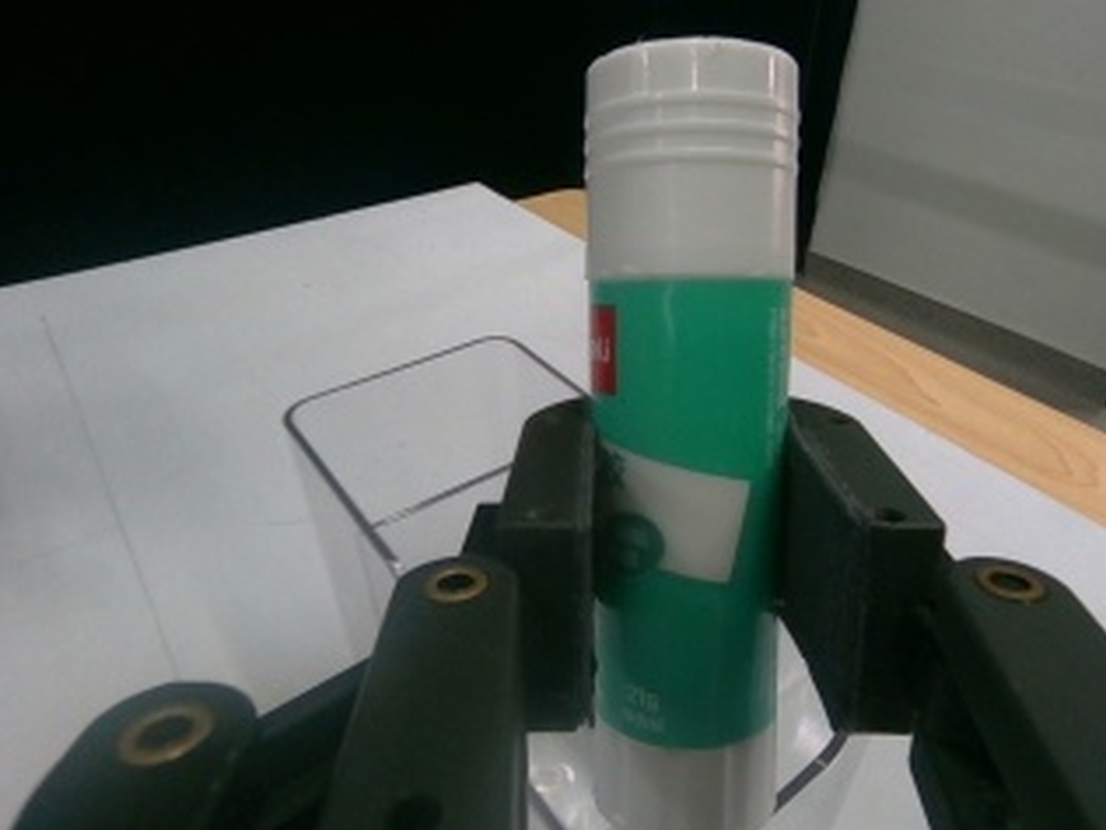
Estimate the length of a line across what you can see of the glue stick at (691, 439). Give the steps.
True size ≈ 2.1 cm
Edges: (603, 439), (782, 439)
Size in the image = 782 - 603 = 179 px
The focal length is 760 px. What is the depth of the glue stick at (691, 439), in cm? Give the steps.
Depth = focal length × true size / size in the image = 760 × 2.1 / 179 = 8.9 cm
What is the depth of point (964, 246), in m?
1.603
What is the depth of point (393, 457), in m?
0.198
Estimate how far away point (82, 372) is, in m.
0.362
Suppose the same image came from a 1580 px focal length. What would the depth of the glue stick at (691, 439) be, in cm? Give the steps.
Depth = focal length × true size / size in the image = 1580 × 2.1 / 179 = 18.5 cm
